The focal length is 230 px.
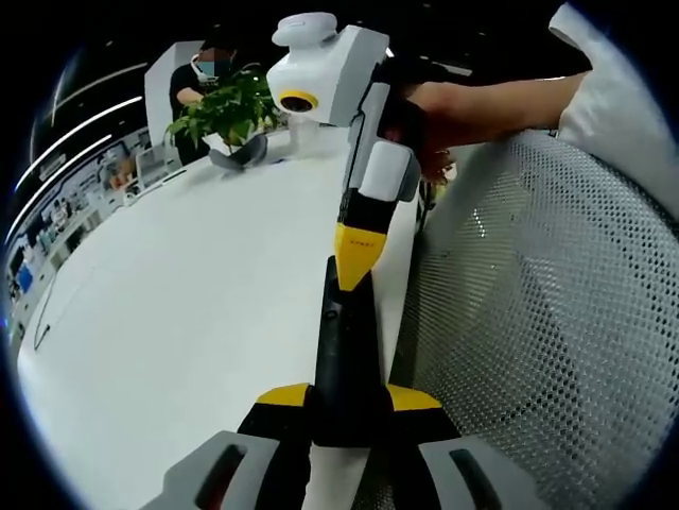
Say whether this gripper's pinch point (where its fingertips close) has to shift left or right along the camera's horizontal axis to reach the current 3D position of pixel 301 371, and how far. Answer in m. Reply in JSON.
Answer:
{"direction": "left", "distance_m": 0.030}

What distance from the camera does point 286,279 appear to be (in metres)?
0.199

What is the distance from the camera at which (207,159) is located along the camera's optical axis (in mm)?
804

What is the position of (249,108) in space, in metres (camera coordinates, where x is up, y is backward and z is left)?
(0.464, -0.457, 0.284)

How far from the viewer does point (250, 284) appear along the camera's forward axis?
19.6 centimetres

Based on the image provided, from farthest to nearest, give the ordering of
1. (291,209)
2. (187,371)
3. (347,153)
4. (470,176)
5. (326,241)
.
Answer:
(347,153)
(291,209)
(326,241)
(470,176)
(187,371)

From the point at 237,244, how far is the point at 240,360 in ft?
0.509

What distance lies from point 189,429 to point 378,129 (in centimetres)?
21.5

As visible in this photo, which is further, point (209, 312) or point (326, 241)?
point (326, 241)

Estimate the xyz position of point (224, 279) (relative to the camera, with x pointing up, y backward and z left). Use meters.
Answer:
(-0.006, -0.201, 0.127)

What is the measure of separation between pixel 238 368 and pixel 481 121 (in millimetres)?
247

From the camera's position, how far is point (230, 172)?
517 mm

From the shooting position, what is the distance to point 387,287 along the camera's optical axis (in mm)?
190

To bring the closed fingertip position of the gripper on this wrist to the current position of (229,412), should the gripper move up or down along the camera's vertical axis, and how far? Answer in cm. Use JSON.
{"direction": "down", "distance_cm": 3.9}

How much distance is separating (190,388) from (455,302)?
0.683ft

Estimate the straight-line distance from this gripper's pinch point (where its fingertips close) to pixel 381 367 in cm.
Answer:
2.3

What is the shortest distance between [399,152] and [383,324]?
11.7cm

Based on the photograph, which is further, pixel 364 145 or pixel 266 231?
pixel 266 231

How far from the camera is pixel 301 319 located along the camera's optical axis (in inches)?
6.58

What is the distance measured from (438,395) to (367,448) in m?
0.061

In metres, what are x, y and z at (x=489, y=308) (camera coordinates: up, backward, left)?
(-0.022, -0.122, -0.088)

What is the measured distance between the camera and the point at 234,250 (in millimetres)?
237

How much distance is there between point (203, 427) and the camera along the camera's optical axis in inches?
3.82

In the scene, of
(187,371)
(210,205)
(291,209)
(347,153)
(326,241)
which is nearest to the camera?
(187,371)

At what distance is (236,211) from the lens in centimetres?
31.5

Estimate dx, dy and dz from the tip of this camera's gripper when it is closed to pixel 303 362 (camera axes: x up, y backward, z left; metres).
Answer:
(-0.009, -0.016, 0.029)

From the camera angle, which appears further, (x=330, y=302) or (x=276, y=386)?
(x=330, y=302)
